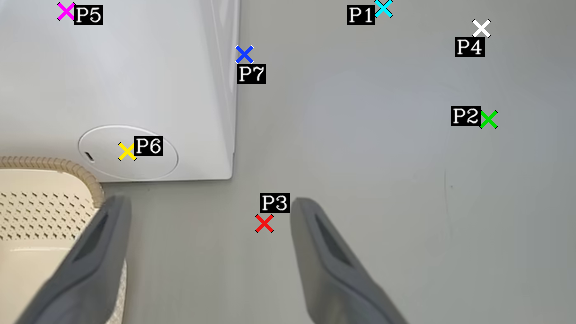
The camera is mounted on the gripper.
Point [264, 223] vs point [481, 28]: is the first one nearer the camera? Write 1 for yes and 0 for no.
1
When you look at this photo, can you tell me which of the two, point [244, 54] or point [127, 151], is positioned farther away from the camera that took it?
point [244, 54]
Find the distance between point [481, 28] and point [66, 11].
about 20.7 inches
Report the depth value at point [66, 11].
about 9.7 inches
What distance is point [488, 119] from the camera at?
about 19.8 inches
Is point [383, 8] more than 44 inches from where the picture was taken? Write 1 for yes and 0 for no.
0
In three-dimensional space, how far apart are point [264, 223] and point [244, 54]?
about 9.9 inches
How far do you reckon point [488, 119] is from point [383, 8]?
about 8.6 inches
